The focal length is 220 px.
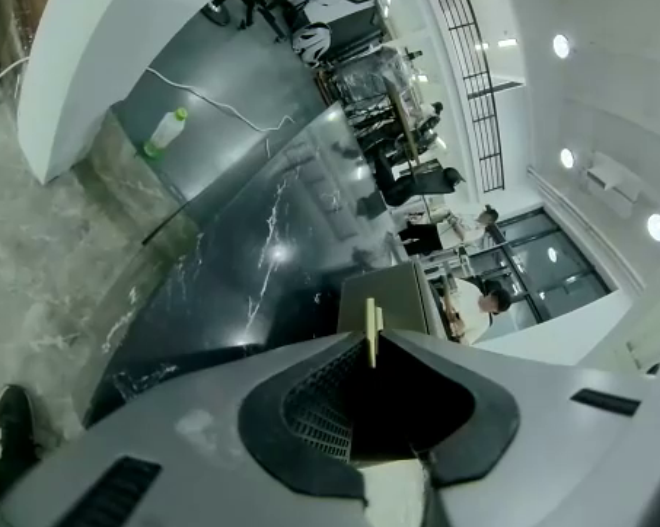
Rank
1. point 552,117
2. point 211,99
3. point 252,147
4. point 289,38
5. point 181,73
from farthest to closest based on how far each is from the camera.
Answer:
1. point 552,117
2. point 289,38
3. point 252,147
4. point 211,99
5. point 181,73

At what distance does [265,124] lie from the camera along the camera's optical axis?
3.655 feet

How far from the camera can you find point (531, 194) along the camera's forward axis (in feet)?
16.034

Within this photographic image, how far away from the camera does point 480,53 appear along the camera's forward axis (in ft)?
10.267

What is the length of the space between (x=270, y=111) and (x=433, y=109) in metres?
2.715

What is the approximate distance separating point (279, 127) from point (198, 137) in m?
0.659

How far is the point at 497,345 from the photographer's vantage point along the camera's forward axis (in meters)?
3.523

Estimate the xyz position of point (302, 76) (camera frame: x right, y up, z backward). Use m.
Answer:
(-0.346, 1.826, -1.719)

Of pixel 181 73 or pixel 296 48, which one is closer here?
pixel 181 73

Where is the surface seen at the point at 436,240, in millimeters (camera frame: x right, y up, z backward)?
(1321, 256, -2531)

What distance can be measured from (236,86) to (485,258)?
6.346 metres

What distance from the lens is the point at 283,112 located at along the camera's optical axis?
1.304m

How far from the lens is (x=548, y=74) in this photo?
8.214ft

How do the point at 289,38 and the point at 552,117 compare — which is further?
the point at 552,117

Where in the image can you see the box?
[399,294]

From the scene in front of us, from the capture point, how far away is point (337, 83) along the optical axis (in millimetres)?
2044

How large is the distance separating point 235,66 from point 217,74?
211 mm

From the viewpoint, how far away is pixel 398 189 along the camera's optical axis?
184.6 cm
